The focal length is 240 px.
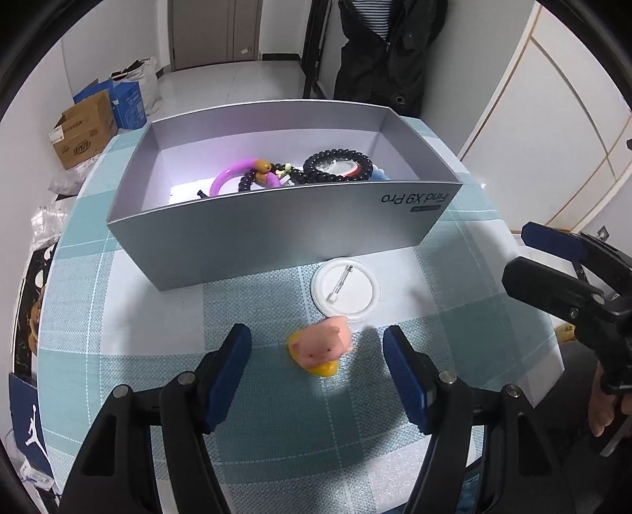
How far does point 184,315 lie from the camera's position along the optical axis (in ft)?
0.396

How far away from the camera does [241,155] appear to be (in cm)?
16.6

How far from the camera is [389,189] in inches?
4.19

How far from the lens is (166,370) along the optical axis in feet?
0.340

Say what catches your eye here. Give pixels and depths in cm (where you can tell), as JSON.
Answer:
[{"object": "purple bangle", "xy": [231, 173]}, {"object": "white pin badge", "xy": [346, 291], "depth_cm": 14.1}, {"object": "silver box", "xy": [276, 241], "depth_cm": 11.9}]

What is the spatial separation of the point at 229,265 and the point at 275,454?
0.330 ft

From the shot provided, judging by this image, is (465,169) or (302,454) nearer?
(302,454)

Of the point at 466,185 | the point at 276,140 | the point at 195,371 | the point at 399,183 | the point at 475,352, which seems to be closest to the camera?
the point at 195,371

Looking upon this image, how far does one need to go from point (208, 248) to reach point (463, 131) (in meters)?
0.463

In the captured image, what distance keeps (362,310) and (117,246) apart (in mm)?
175

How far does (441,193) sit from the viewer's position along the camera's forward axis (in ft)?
0.391

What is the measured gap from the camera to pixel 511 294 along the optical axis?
0.083 meters

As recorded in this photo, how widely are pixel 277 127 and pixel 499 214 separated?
0.244 meters

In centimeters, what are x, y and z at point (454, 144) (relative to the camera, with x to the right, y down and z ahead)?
(26.7, -24.1, 36.6)

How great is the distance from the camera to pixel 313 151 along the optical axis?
182 millimetres

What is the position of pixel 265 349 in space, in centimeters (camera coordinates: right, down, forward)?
(-2.6, 4.1, 11.9)

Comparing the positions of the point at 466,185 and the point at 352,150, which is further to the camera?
the point at 466,185

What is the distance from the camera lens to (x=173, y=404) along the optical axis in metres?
0.057
